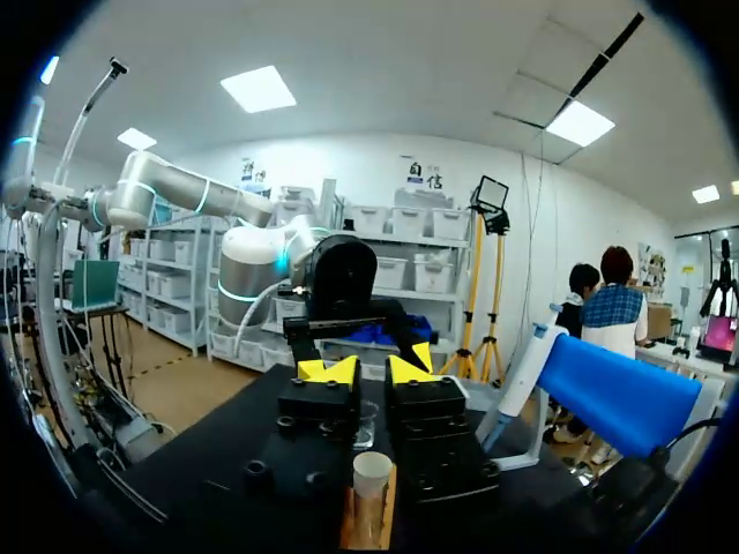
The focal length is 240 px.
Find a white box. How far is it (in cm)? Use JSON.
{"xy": [390, 268], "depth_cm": 184.6}
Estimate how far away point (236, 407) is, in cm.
40.4
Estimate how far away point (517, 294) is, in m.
2.24
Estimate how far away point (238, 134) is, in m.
2.42
